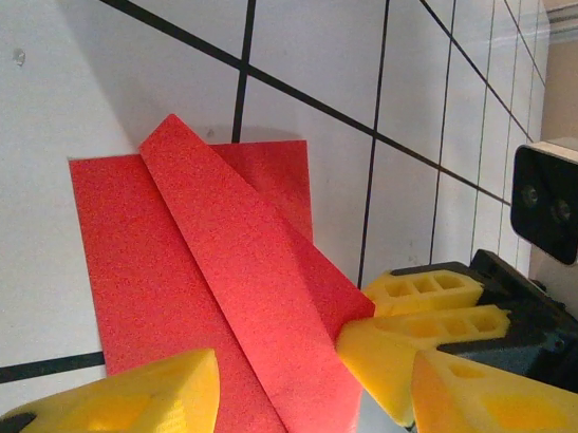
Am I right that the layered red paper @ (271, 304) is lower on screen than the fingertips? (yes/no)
No
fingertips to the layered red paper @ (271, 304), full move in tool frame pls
0.015 metres left, then 0.023 metres down, then 0.053 metres forward
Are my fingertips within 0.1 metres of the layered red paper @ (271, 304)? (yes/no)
Yes
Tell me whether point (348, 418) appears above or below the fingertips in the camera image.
Below
